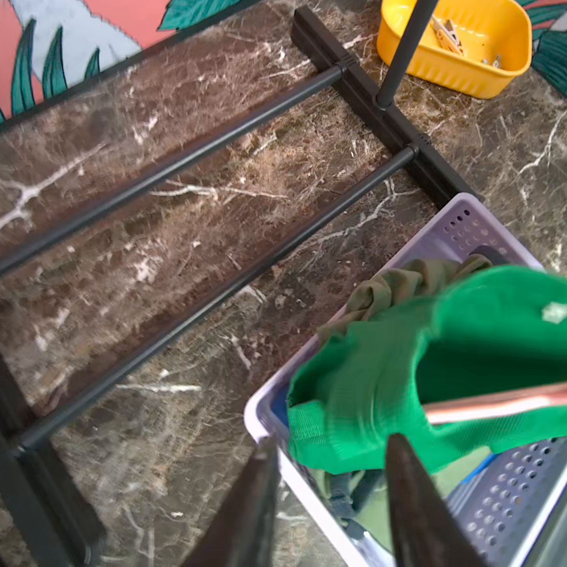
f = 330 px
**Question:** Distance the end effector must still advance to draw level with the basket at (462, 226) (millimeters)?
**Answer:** 331

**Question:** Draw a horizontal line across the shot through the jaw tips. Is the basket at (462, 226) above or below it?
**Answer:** above

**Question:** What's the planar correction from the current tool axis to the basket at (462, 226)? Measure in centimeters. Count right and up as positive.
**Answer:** (17.1, -6.6)

